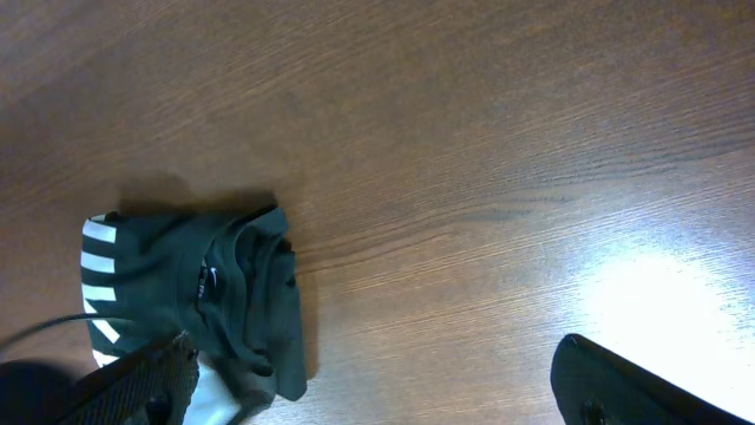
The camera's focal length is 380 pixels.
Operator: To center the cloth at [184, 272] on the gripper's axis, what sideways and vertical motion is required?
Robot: left by 18.2 cm, down by 13.2 cm
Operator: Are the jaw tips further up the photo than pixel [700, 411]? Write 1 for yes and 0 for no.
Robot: 1
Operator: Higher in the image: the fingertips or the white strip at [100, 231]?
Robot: the white strip at [100, 231]
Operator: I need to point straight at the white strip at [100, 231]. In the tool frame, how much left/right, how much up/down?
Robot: left by 26.6 cm, down by 10.0 cm
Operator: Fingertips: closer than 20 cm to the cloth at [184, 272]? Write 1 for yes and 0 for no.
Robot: 0
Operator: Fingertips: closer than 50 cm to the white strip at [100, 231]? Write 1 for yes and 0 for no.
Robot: 1
